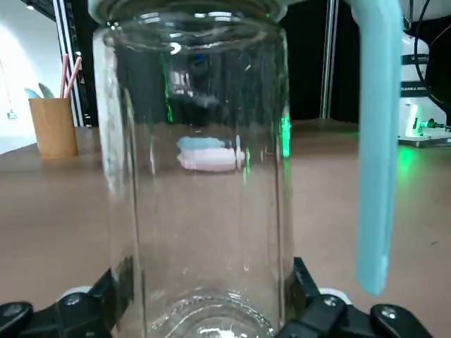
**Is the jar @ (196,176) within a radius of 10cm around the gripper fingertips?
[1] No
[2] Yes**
2

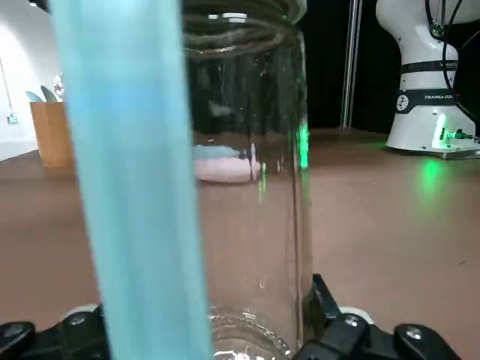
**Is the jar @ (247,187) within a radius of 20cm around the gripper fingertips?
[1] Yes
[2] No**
1

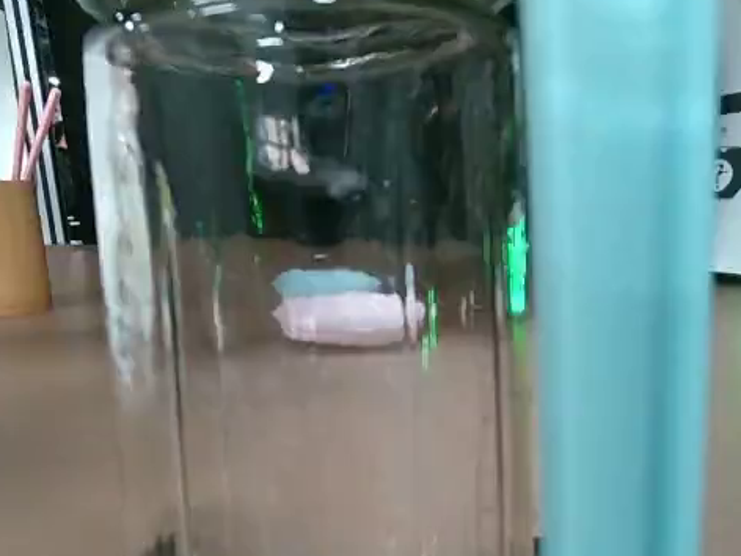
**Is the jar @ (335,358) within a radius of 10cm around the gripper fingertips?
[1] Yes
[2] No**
1

